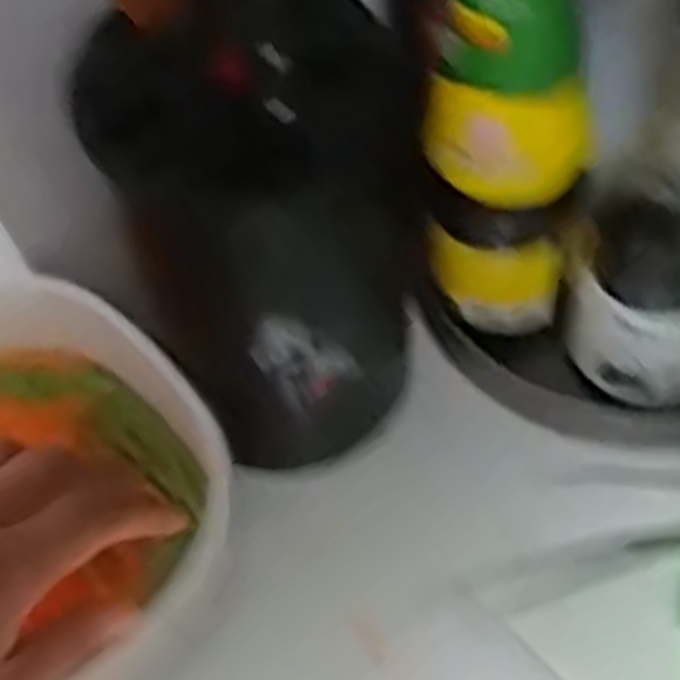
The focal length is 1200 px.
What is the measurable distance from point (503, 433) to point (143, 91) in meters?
0.259

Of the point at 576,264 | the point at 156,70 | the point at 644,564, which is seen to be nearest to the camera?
the point at 156,70

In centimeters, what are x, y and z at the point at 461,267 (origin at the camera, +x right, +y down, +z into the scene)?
(5.2, -3.1, 51.7)

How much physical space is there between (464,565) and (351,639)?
0.066 meters

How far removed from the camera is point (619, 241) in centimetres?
50.8

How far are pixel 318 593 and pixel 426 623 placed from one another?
5.5 cm

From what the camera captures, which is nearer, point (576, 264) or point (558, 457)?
point (576, 264)

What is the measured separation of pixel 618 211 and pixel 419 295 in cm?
14.1

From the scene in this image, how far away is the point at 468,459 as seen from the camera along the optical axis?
0.601m

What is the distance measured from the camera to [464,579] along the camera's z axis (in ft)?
1.897

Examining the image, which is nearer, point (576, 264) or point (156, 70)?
point (156, 70)

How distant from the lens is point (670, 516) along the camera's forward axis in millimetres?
576

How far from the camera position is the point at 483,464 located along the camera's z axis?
1.965 ft

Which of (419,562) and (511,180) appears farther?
(419,562)

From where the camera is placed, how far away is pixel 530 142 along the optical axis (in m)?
0.447

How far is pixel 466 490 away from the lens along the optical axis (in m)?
0.595

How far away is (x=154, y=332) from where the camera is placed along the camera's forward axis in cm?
57.3

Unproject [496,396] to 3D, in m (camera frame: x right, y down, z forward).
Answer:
(0.080, 0.029, 0.608)

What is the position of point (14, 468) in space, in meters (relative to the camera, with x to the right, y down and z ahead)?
(-0.113, 0.045, 0.416)

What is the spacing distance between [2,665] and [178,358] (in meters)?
0.222

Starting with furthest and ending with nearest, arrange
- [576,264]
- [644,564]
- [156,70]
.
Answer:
[644,564] → [576,264] → [156,70]

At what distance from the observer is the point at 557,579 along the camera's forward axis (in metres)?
0.574
